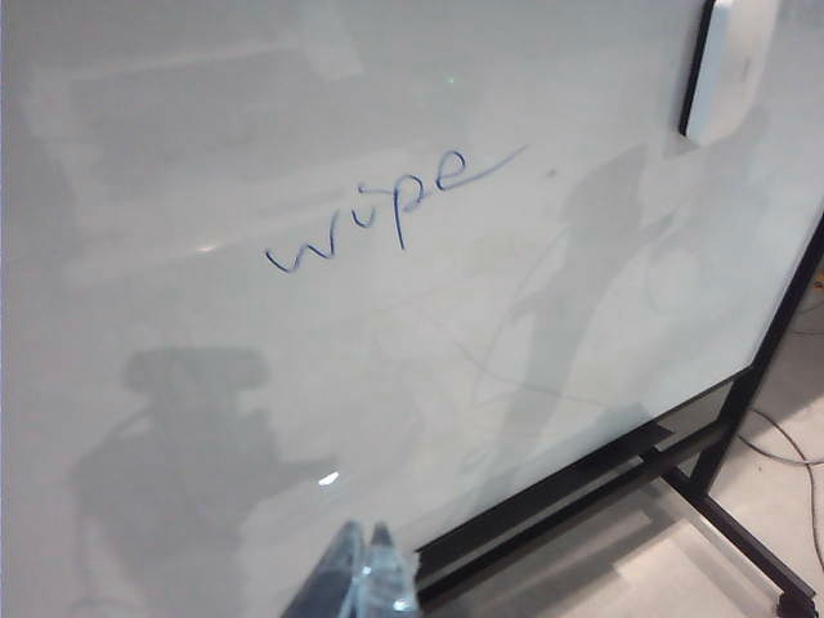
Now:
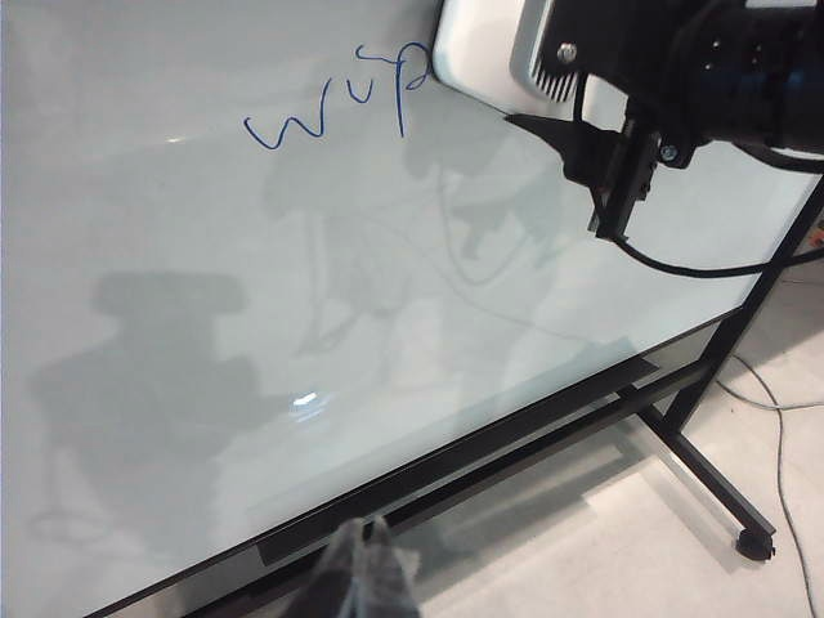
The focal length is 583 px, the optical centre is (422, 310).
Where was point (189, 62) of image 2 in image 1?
[222, 210]
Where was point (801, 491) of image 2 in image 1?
out of view
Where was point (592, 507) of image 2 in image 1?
[625, 577]
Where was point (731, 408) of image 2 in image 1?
[759, 466]
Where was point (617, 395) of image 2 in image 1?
[640, 459]
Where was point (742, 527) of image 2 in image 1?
[781, 591]
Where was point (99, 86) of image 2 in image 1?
[148, 236]
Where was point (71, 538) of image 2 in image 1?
out of view
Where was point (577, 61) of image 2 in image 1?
moved
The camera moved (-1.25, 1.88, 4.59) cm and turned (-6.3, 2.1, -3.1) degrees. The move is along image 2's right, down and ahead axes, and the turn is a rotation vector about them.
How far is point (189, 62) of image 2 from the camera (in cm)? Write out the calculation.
Same point in image 1: (222, 210)
Lens distortion: small
Corrected for the turn = (222, 210) rotated by (6.3, -2.1, 3.1) degrees = (200, 129)
Disparity in y = 129 - 62 = 67 px
Pixels from centre = 129 - 310 = -181 px
Depth = (focal length × move down - pixels from centre × move ahead) / disparity = (583 × 1.88 - (-181) × 4.59) / 67 = (1096.04 - (-830.79)) / 67 = 1926.83 / 67 = 28.8 cm
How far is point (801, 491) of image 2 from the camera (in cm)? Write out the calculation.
Same point in image 1: out of view, so can't triangulate
Depth ≈ 133.0 cm
